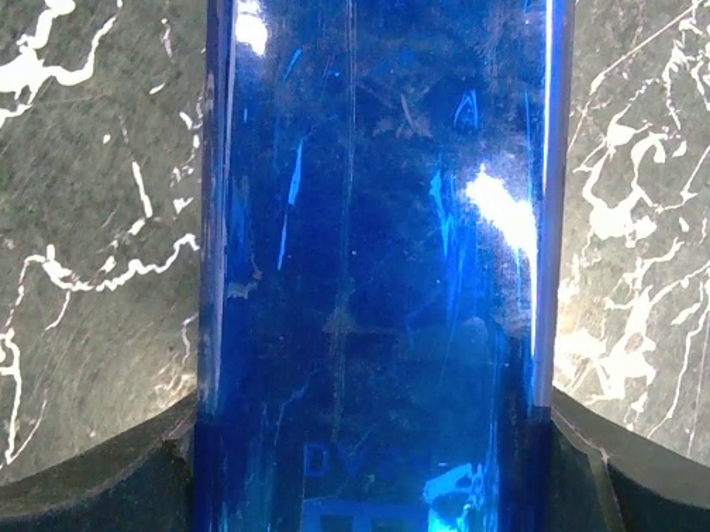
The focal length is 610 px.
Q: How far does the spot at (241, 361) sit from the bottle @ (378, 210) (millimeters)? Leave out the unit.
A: 34
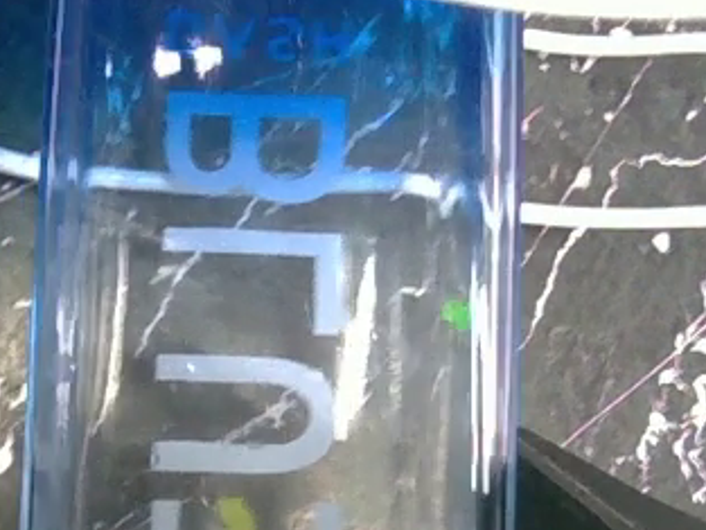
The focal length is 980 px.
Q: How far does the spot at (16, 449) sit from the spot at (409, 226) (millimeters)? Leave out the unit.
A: 90
